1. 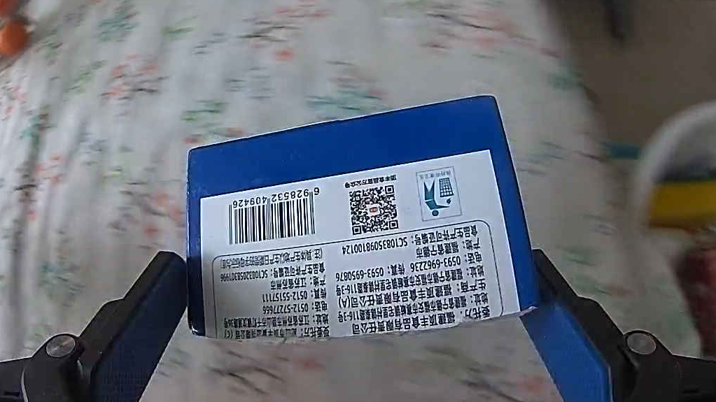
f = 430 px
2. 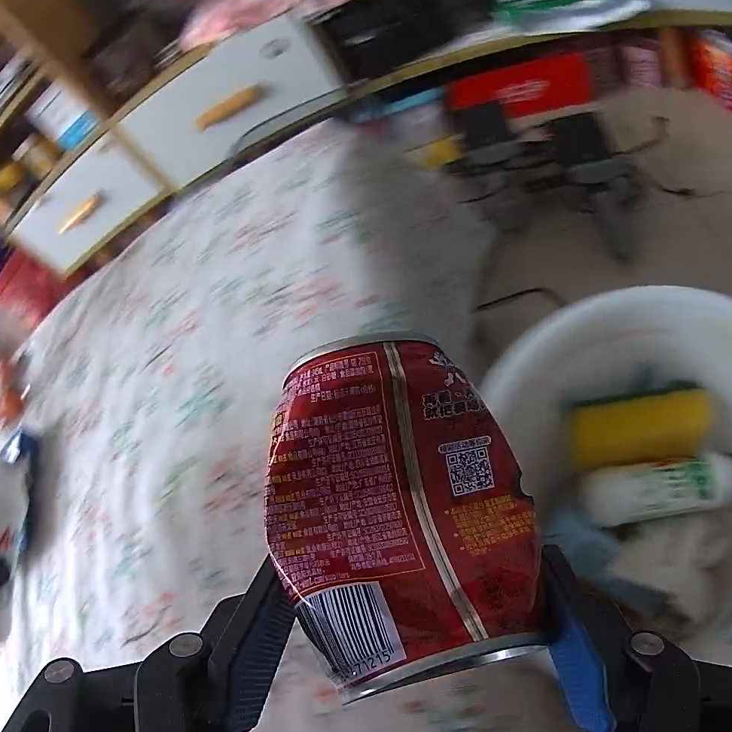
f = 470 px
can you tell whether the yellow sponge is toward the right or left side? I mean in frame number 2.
right

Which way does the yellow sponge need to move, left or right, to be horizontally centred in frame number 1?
left

